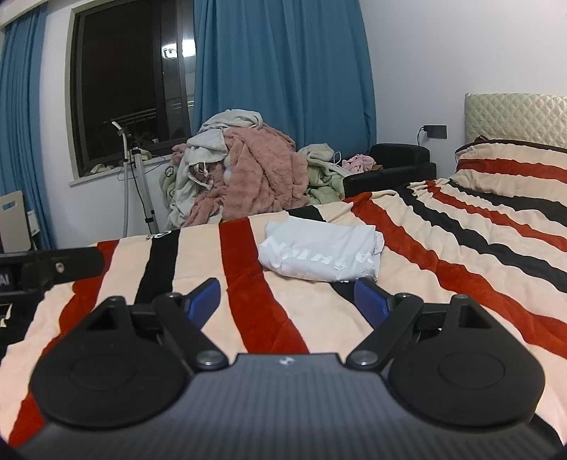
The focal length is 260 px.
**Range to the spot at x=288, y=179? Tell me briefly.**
Estimated at 4.4 feet.

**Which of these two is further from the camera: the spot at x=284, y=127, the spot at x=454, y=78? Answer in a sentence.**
The spot at x=284, y=127 is more distant.

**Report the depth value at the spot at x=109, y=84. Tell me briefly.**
Around 4.8 feet.

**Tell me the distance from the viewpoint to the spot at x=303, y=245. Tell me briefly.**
1.8 feet from the camera.

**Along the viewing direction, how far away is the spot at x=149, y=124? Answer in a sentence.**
The camera is 5.5 feet from the spot at x=149, y=124.

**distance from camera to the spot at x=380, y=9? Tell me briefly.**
Roughly 4.9 feet.

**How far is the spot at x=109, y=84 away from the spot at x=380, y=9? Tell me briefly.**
Close to 7.1 feet.

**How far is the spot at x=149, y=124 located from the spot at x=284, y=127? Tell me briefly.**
Estimated: 3.3 feet.

